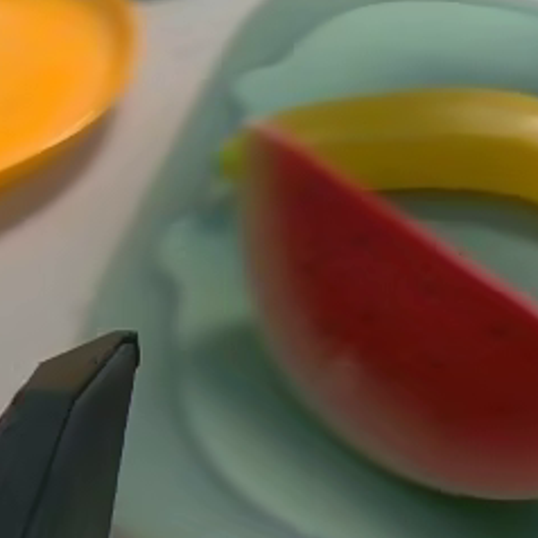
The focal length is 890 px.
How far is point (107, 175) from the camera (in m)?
0.33
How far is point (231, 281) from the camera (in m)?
0.30
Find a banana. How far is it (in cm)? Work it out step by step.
Location: (512, 145)
Edges: (474, 190), (501, 90)
Size in pixels = sqrt((501 - 474)^2 + (190 - 90)^2) = 104 px
Physical size ≈ 3.8 cm
Depth = focal length * physical size / size in pixels = 890 * 3.8 / 104 = 32.5 cm
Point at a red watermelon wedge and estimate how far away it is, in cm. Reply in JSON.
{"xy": [428, 362], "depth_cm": 22.2}
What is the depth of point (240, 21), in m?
0.41
